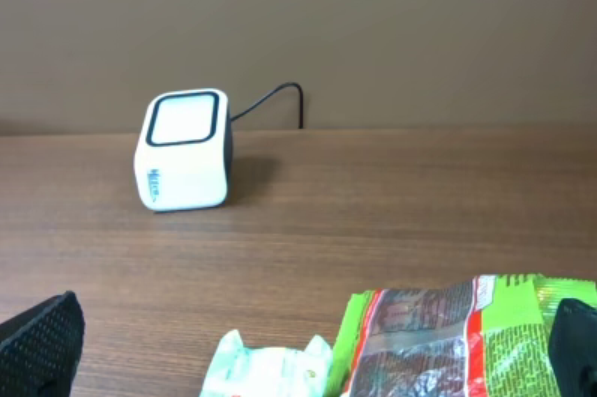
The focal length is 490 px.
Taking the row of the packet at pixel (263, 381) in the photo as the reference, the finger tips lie above it.
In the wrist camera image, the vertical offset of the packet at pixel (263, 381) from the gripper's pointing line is 0.16 m down.
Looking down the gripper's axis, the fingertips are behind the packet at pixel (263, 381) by 0.11 m.
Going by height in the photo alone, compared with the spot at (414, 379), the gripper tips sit higher.
